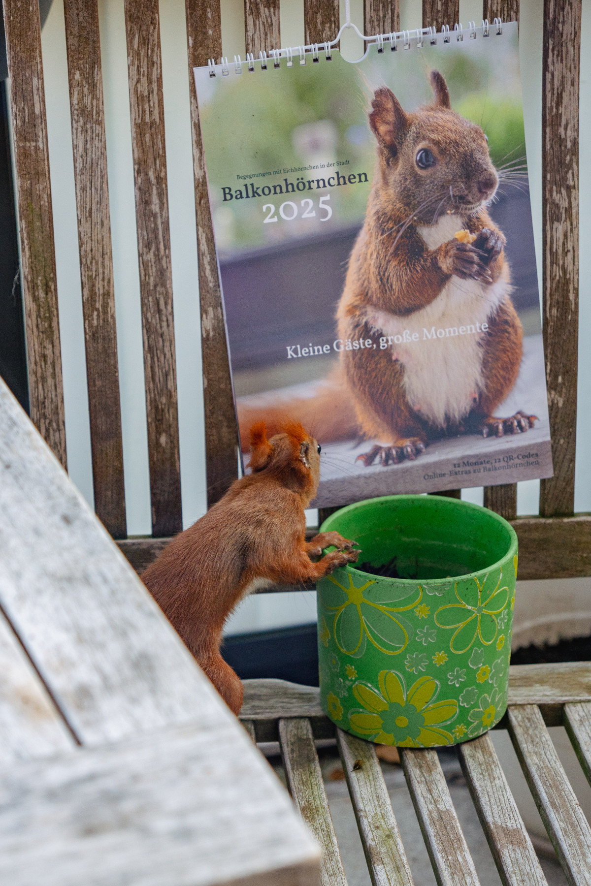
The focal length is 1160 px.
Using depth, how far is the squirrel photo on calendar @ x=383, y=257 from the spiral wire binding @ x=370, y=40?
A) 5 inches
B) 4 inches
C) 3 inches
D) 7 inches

A

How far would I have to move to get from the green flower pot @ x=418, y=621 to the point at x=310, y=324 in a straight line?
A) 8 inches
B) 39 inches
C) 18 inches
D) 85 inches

A

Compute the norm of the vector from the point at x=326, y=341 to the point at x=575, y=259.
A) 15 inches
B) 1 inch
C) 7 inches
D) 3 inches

C

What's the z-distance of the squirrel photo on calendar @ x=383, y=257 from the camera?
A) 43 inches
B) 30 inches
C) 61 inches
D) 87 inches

B

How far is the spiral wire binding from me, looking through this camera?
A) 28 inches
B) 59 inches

A

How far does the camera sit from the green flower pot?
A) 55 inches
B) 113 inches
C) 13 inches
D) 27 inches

D

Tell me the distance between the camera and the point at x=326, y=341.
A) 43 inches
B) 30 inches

B

